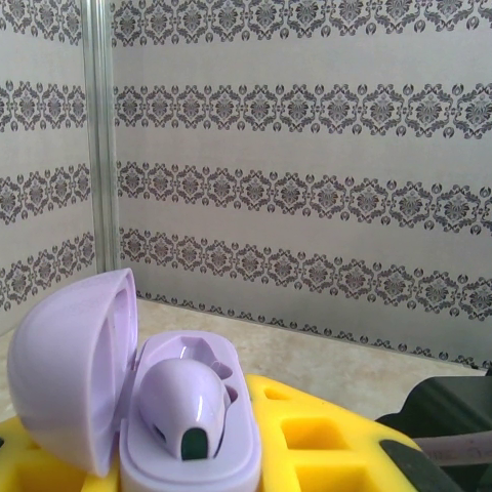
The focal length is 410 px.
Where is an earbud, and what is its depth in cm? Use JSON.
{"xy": [183, 395], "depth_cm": 5.8}
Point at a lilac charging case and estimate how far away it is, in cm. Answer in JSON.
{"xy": [76, 371], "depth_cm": 5.3}
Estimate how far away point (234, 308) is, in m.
0.769
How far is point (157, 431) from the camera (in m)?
0.059
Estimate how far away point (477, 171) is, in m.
0.550
